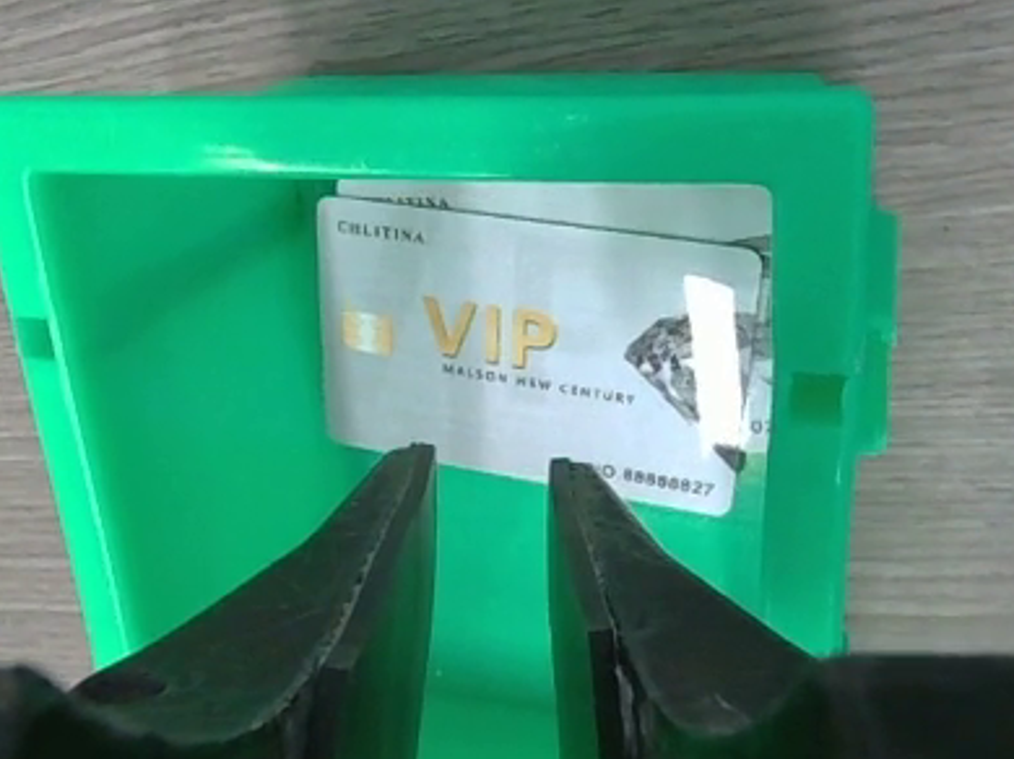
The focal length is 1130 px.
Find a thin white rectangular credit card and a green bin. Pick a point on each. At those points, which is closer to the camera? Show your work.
Thin white rectangular credit card: pixel (531, 344), depth ~ 21.6 cm
Green bin: pixel (178, 357), depth ~ 18.8 cm
Comparison: 18.8 < 21.6
Closer: green bin
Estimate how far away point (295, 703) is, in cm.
6.9
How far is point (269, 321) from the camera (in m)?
0.21
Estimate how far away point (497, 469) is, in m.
0.23
